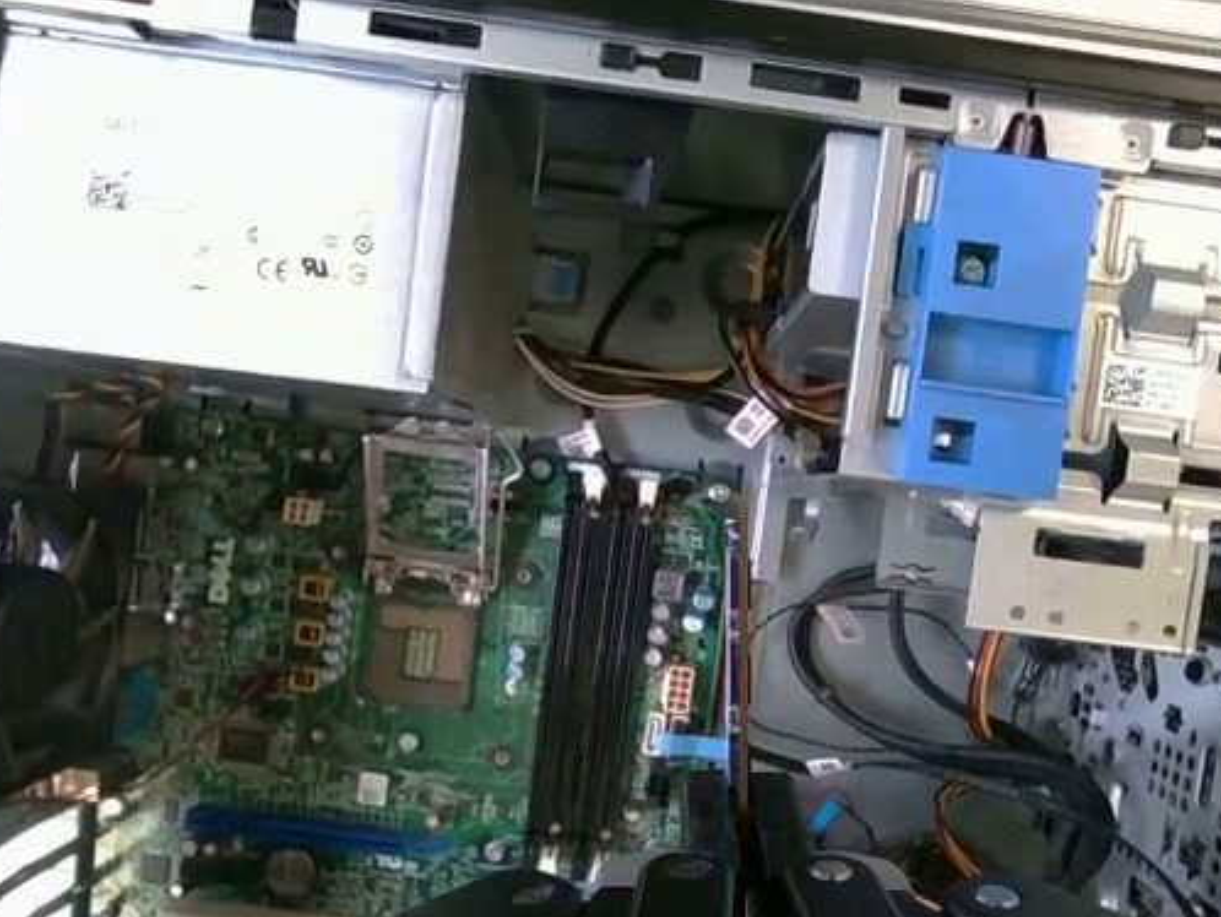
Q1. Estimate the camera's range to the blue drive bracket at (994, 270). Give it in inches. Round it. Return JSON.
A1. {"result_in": 9}

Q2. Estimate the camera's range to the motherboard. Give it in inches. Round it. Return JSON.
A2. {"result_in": 15}

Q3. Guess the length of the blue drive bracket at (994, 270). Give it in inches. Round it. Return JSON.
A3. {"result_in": 3}

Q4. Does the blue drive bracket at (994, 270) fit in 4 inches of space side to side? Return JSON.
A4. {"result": true}

